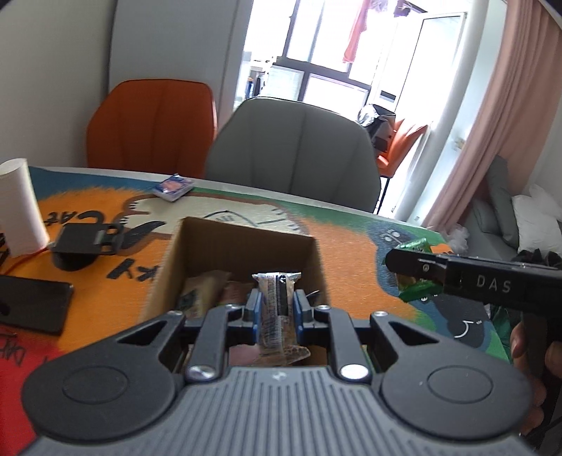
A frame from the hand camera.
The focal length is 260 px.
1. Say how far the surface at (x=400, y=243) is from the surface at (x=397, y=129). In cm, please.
Roughly 169.3 cm.
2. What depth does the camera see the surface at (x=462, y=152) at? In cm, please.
Roughly 146.9 cm.
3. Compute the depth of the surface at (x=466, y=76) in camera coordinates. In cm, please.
Roughly 119.7 cm.
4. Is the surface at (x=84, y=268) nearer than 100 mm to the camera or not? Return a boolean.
False
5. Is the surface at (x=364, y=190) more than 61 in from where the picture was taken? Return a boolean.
False
